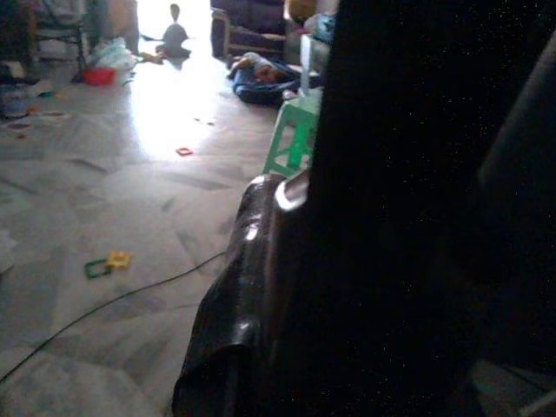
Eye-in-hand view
The estimated depth of the point at (x=110, y=285) from the camera is 43.5 inches.
A string stretched from the point at (x=139, y=344) to the point at (x=426, y=81) would measure 42.1 inches.
The distance from the camera to the point at (x=426, y=81) comes out to 2.1 inches.
The 3D distance between the point at (x=110, y=285) and the point at (x=489, y=39) comes to 48.3 inches.
The z-distance from the camera to the point at (x=489, y=39) is 1.9 inches.
Measured from the camera, the point at (x=44, y=330) is 37.4 inches away.
Relative to the camera, the point at (x=57, y=333) sits at a depth of 37.4 inches.
From where the picture was taken, the point at (x=139, y=344) is about 37.9 inches away.
